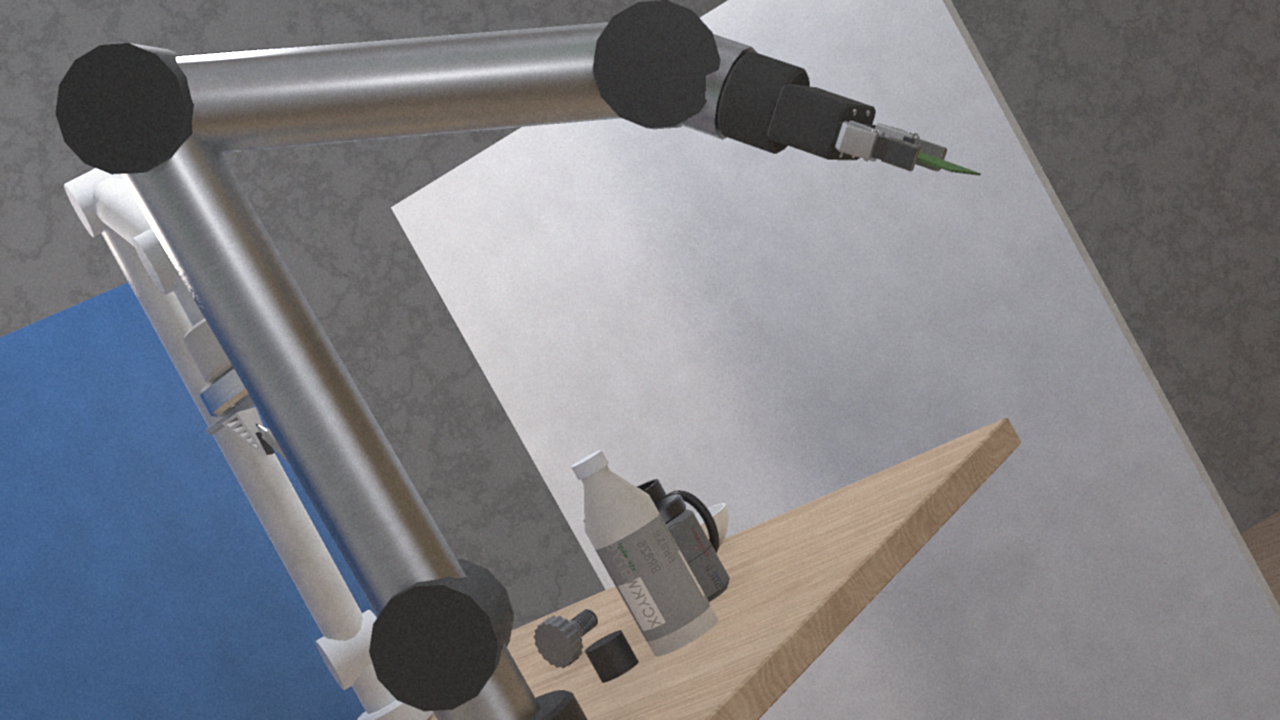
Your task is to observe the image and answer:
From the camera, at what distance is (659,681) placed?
178.2cm

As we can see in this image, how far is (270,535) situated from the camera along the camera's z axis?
2.161m

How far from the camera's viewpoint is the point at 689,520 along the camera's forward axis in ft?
6.567

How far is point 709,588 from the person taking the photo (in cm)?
199.4

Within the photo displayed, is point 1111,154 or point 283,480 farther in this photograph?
point 1111,154

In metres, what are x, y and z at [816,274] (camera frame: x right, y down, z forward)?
(0.202, -0.098, 2.507)

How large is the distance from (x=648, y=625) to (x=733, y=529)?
0.807 meters

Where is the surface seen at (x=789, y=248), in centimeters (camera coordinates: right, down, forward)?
(17.1, -12.8, 251.3)

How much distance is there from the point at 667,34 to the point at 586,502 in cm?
41.9

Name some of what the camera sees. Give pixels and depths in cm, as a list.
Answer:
- cylinder (611, 656): 189.0 cm
- bottle (642, 559): 186.3 cm

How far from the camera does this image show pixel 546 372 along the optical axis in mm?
2734

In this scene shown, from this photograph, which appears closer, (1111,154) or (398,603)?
(398,603)

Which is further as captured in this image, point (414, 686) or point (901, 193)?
point (901, 193)

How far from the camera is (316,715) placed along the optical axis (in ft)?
8.059

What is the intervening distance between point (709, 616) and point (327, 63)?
57.1cm

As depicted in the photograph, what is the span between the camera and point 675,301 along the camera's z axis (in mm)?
2609

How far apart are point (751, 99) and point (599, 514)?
1.288 ft

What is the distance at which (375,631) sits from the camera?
1.688 m
